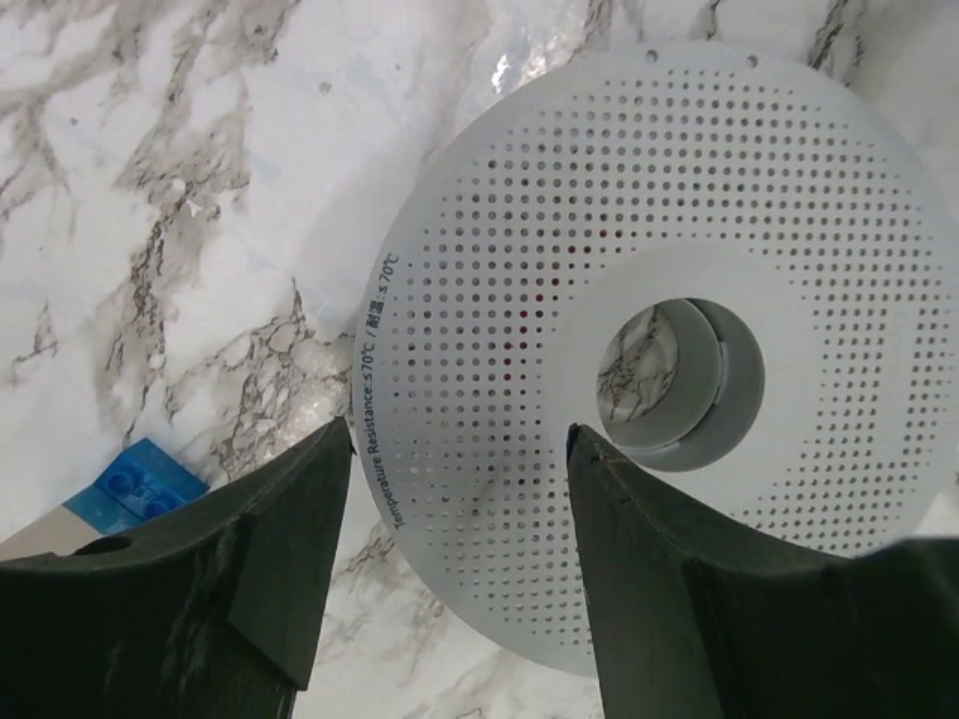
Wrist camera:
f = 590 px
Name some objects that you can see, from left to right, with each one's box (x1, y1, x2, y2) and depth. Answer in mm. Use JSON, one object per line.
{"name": "blue and beige box", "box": [0, 439, 208, 560], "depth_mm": 211}
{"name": "gray perforated plastic spool", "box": [355, 43, 959, 674], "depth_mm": 167}

